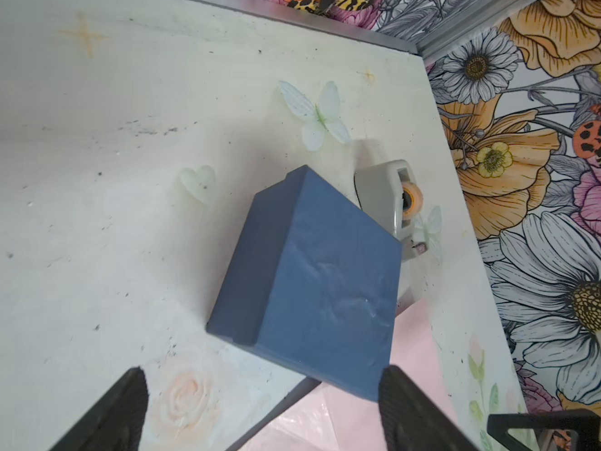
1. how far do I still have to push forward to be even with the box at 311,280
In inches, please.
4.5 in
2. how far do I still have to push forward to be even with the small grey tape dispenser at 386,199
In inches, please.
10.5 in
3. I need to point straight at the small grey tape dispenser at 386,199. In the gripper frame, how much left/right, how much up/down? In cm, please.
right by 14.8 cm and down by 6.2 cm
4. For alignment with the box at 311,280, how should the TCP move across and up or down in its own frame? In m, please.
right by 0.035 m and down by 0.052 m
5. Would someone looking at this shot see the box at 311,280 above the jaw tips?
yes
